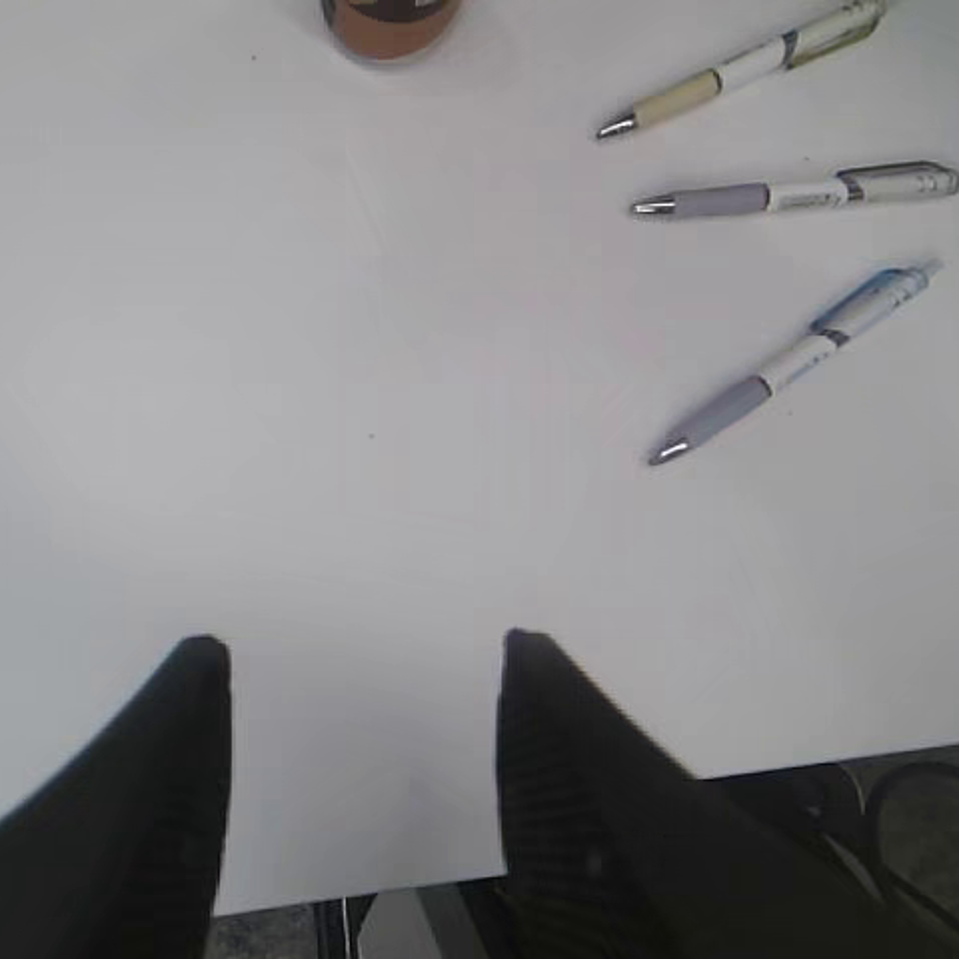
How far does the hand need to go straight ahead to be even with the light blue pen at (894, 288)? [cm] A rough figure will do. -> About 30 centimeters.
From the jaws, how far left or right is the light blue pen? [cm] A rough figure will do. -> From here, 22 centimeters to the right.
